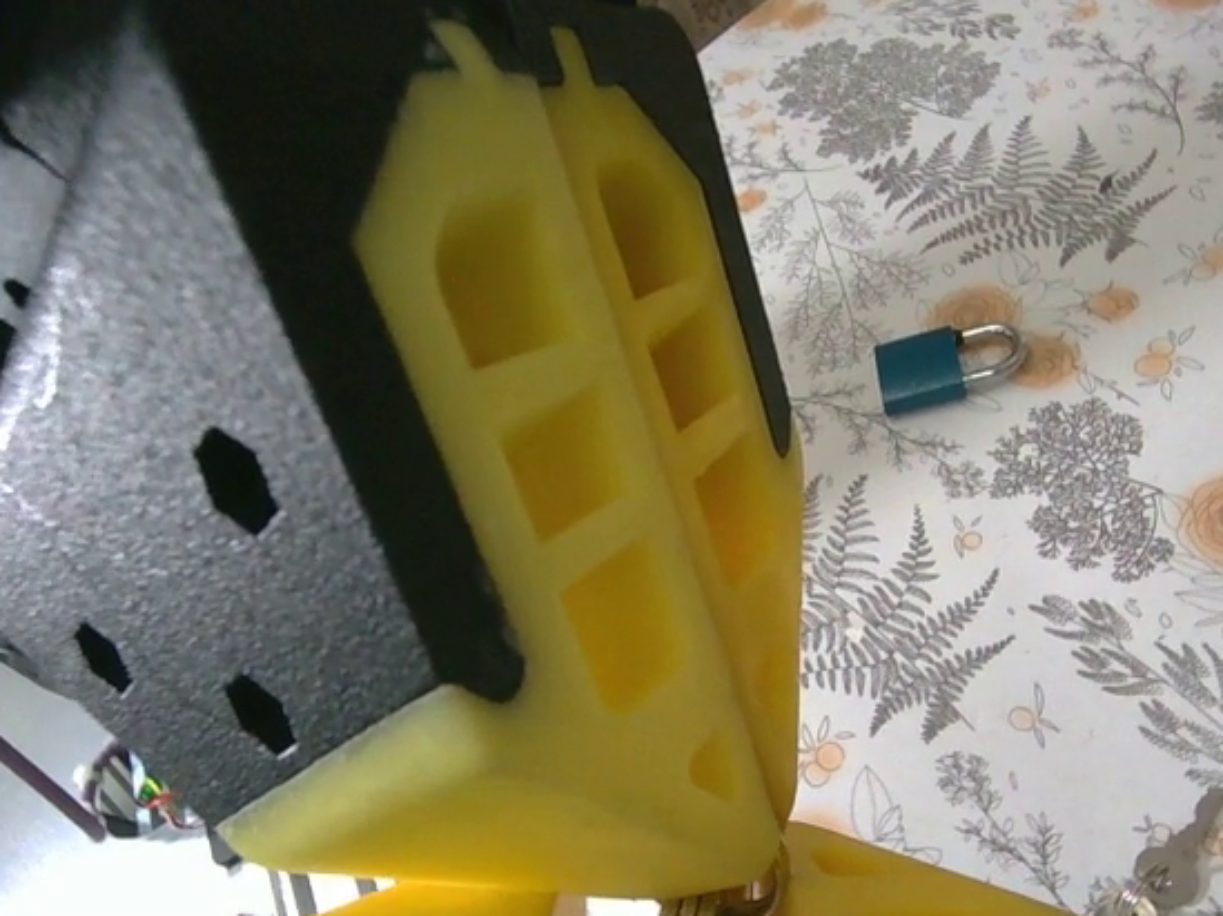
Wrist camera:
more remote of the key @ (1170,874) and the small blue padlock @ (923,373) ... The small blue padlock.
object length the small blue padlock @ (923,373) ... 6.3 centimetres.
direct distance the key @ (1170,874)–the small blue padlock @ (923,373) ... 20.9 centimetres.
